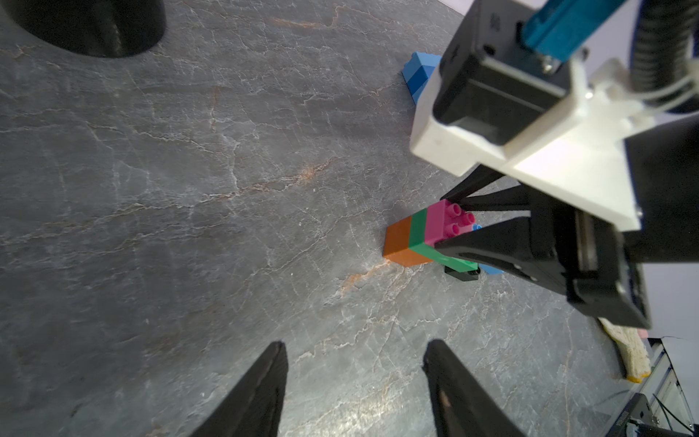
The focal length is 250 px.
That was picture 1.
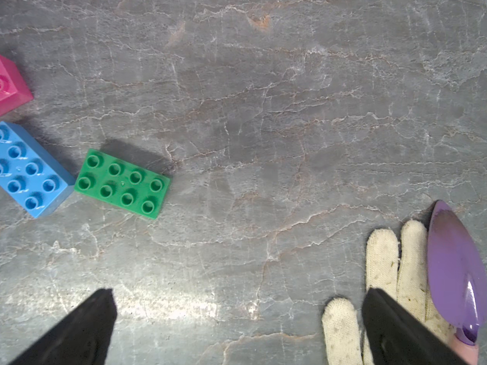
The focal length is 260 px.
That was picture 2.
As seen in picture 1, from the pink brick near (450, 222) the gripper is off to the left.
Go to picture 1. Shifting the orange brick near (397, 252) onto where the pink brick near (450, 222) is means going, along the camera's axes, 3.3 centimetres to the right, 2.7 centimetres up and 4.0 centimetres back.
